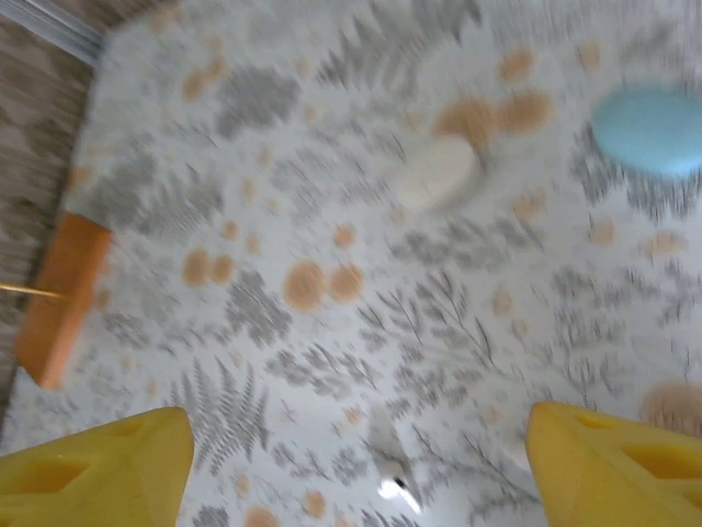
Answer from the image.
Q1. How far in front of the tool tip does the pale-blue case near (654, 131) sit along the tool axis, ignoring sideways offset?
A1. 16cm

Q2. Moving forward 12cm along where it's aimed, does the hand stay short of the closed white case near (437, 171)? (Y/N)
A2. Y

Q3. Vertical offset of the pale-blue case near (654, 131) w.r.t. gripper axis, gripper frame.
A3. 4cm up

